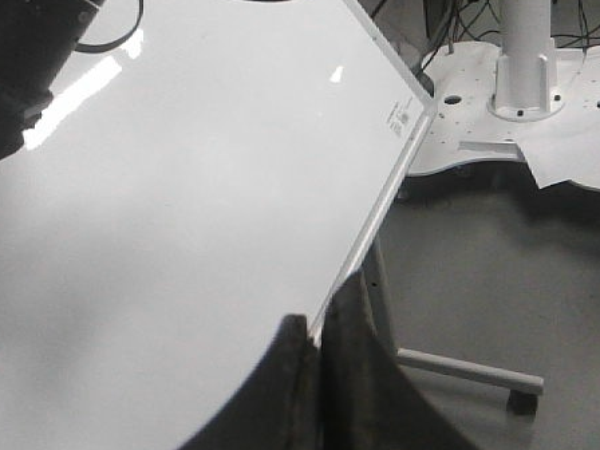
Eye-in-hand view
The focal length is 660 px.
Q: For this image, determine the depth of the surface at (244, 81). Give it in centimeters. Reply in plain English.
A: From the lens, the surface at (244, 81) is about 60.7 cm away.
Q: dist the surface at (63, 407) to the surface at (244, 81) (centimeters)? Reply in plain English.
A: As the crow flies, the surface at (63, 407) to the surface at (244, 81) is 32.0 cm.
Q: I want to know how far the surface at (63, 407) is from the camera. Give it in centimeters. Reply in plain English.
A: The photo places the surface at (63, 407) at a depth of 43.4 cm.
Q: Check which of the surface at (241, 233) and the surface at (22, 423) is farther from the camera. Reply in plain English.
A: Depth comparison of the surface at (241, 233) and the surface at (22, 423): the farther is the surface at (241, 233).
Q: What's the camera's distance to the surface at (133, 302) (centimeters)? Reply in plain English.
A: Measured from the camera, the surface at (133, 302) is 48.2 cm away.
Q: Estimate the camera's range to the surface at (121, 23). Give it in centimeters. Reply in plain English.
A: The z-distance from the camera to the surface at (121, 23) is 53.6 cm.
